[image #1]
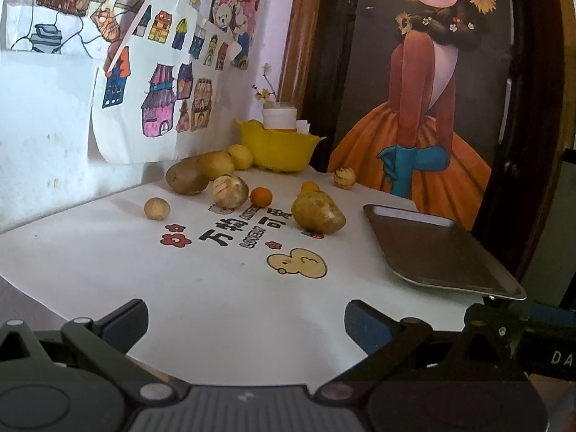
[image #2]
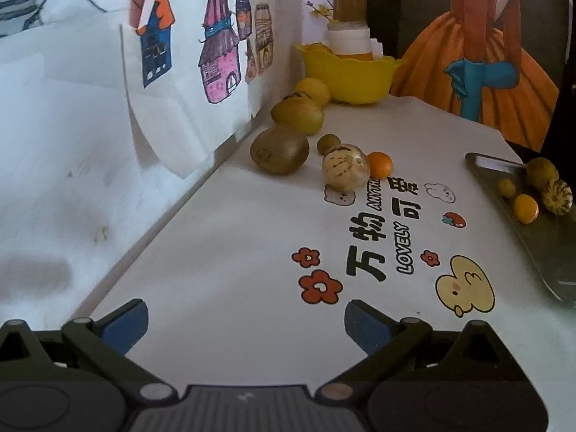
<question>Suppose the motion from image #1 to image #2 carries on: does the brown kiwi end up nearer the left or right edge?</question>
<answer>right</answer>
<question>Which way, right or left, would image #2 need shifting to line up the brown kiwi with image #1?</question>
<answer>left</answer>
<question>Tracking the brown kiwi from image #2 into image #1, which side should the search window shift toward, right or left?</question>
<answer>left</answer>
